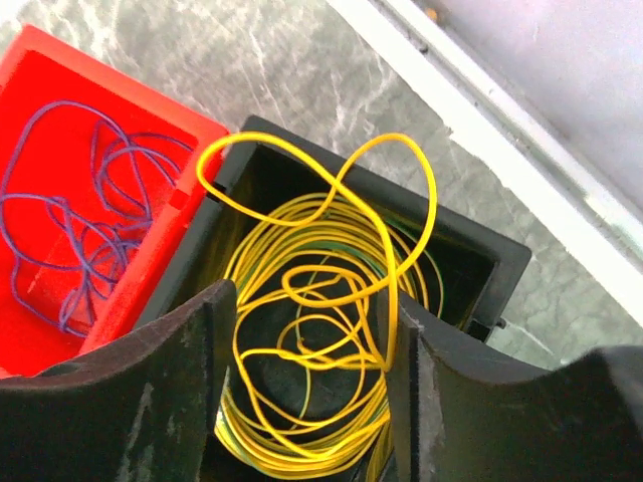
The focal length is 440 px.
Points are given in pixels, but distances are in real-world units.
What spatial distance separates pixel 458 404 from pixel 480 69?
0.242m

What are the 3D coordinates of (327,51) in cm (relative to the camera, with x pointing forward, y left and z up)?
(25.8, -0.3, 11.3)

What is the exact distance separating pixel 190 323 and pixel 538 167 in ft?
0.710

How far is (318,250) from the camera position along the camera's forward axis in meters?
0.213

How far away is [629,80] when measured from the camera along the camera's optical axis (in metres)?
0.196

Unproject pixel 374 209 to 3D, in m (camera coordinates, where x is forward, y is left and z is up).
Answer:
(0.173, -0.021, 0.013)

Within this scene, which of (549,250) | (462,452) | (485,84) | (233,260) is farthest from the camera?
(485,84)

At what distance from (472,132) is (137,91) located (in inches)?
6.83

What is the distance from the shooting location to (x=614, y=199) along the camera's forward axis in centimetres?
24.2

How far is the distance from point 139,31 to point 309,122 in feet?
0.443

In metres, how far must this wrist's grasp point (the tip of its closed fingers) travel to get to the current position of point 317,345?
0.090

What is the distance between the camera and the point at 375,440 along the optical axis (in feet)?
0.700

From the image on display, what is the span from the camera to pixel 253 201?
0.191 m

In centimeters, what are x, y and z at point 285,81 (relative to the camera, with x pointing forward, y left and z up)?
(26.1, 2.1, 9.5)

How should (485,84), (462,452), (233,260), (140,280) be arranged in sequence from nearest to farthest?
(462,452) → (140,280) → (233,260) → (485,84)

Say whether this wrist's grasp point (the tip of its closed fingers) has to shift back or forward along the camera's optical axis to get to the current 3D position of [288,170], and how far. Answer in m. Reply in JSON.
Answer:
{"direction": "forward", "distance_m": 0.036}

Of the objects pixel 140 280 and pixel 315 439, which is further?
pixel 315 439

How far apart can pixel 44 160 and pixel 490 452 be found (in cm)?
25.6

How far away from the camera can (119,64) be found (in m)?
0.283

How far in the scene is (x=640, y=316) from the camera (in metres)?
0.215

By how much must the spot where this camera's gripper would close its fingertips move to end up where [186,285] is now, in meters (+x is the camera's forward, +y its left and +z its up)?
(0.029, 0.050, 0.000)

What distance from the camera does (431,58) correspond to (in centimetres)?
26.5

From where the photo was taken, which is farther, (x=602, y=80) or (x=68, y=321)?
(x=68, y=321)

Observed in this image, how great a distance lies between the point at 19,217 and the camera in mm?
235

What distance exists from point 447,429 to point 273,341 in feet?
0.538

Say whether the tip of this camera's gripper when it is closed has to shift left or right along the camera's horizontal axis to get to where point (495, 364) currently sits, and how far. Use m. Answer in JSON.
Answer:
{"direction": "right", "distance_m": 0.036}

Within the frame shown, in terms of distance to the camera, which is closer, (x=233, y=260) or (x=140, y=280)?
(x=140, y=280)
